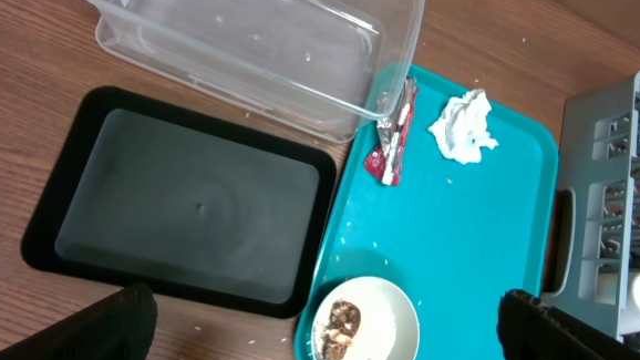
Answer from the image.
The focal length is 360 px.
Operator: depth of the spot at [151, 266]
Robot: It's roughly 38.1 cm from the lens.
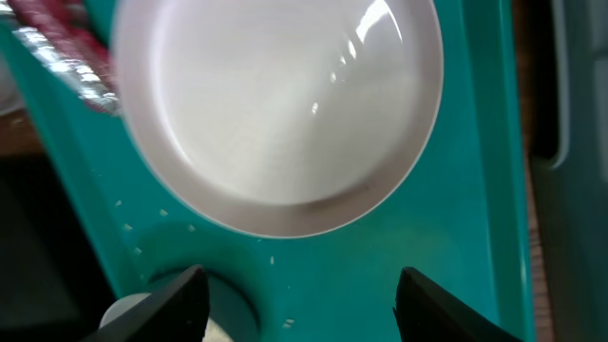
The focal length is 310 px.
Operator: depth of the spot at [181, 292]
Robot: It's roughly 7.6 cm from the lens.
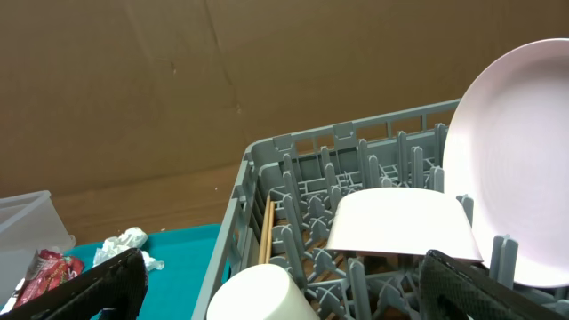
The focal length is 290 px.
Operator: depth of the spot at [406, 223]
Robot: It's roughly 20.0 cm from the lens.
